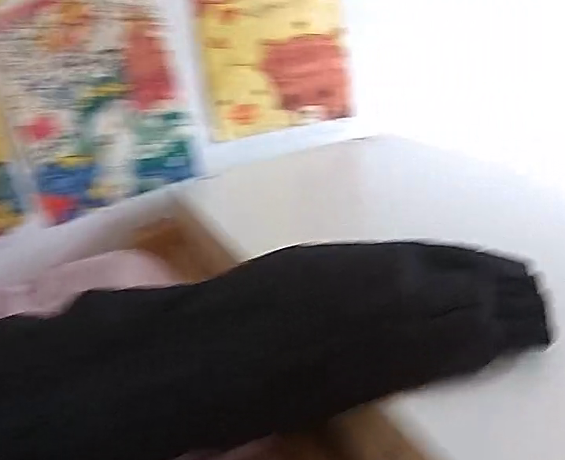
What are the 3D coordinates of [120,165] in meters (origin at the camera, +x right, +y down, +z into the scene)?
(-0.259, -0.115, 0.764)

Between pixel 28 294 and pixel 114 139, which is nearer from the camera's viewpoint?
pixel 28 294

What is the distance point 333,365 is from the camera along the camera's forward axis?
283 mm

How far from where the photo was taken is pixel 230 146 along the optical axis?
32.59 inches

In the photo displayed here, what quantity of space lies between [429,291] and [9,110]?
681mm

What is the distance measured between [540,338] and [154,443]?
10.98 inches

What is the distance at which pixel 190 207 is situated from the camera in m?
0.62

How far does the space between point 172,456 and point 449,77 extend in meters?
0.91

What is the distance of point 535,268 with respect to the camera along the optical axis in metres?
0.35

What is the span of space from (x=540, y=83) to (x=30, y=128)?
1.10 m

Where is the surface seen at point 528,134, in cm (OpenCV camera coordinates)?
(60.3, -26.9, 108.8)

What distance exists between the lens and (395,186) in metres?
0.56

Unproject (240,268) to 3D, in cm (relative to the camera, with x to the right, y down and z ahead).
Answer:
(-3.4, 3.1, 39.6)

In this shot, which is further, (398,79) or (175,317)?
(398,79)

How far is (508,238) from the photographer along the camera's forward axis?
40.2 cm

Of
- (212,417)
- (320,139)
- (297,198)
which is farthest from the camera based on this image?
(320,139)

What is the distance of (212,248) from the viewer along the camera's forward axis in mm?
529

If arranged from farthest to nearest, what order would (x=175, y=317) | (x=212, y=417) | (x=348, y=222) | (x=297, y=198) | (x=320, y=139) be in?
(x=320, y=139)
(x=297, y=198)
(x=348, y=222)
(x=175, y=317)
(x=212, y=417)

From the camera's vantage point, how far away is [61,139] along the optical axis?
71.2 cm

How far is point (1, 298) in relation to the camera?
63.8 cm

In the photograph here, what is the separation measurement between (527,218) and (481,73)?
0.67m

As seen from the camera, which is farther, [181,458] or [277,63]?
[277,63]

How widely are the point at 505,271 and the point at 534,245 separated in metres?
0.14
